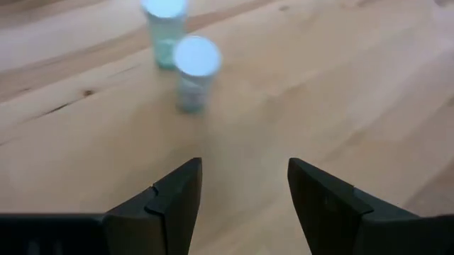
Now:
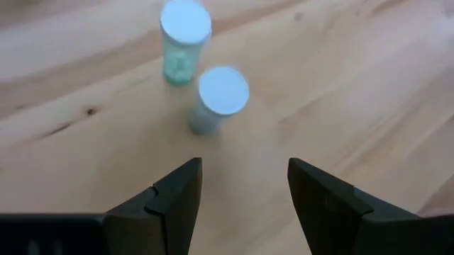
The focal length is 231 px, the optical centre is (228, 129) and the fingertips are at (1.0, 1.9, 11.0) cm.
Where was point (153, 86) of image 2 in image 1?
[145, 71]
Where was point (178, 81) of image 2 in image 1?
[168, 66]
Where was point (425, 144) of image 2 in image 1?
[421, 128]
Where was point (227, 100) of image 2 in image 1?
[199, 63]
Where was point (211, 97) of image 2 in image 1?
[186, 63]
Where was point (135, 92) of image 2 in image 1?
[128, 76]
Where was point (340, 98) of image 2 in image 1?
[329, 81]
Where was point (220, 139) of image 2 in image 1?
[208, 117]
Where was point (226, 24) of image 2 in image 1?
[214, 16]
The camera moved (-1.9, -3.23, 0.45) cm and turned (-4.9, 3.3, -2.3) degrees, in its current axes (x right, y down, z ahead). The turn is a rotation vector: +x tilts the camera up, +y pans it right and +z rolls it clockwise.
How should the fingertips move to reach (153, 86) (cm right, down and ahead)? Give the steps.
Match in image 1: (145, 71)
Lens distortion: small
Without the rotation = (145, 71) rotated by (4.9, -3.3, 2.3) degrees = (130, 44)
Shift in y = 44 - 86 = -42 px
Pixels from centre = 44 - 129 = -85 px
Depth = (focal length * move down - pixels from centre * move ahead) / shift = (231 * (-3.23) - (-85) * 0.45) / (-42) = (-746.13 - (-38.25)) / (-42) = -707.88 / (-42) = 16.9 cm
Right of the camera = (x - centre x) * depth / focal length = (153 - 228) * 16.9 / 231 = -5.5 cm
Down from the camera = (y - centre y) * depth / focal length = (86 - 129) * 16.9 / 231 = -3.1 cm
From the fingertips = (right, down, depth) - fingertips = (-5.5, -3.1, 16.9) - (1.0, 1.9, 11.0) = (-6.5, -5.0, 5.9) cm
Between the fingers? no
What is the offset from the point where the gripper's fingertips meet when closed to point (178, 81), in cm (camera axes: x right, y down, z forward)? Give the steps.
Match in image 1: (168, 66)
Lens distortion: small
Without the rotation = (168, 66) rotated by (4.9, -3.3, 2.3) degrees = (155, 40)
Shift in y = 40 - 81 = -41 px
Pixels from centre = 40 - 129 = -89 px
Depth = (focal length * move down - pixels from centre * move ahead) / shift = (231 * (-3.23) - (-89) * 0.45) / (-41) = (-746.13 - (-40.05)) / (-41) = -706.08 / (-41) = 17.2 cm
Right of the camera = (x - centre x) * depth / focal length = (178 - 228) * 17.2 / 231 = -3.7 cm
Down from the camera = (y - centre y) * depth / focal length = (81 - 129) * 17.2 / 231 = -3.6 cm
From the fingertips = (right, down, depth) - fingertips = (-3.7, -3.6, 17.2) - (1.0, 1.9, 11.0) = (-4.7, -5.5, 6.2) cm
Between the fingers? no
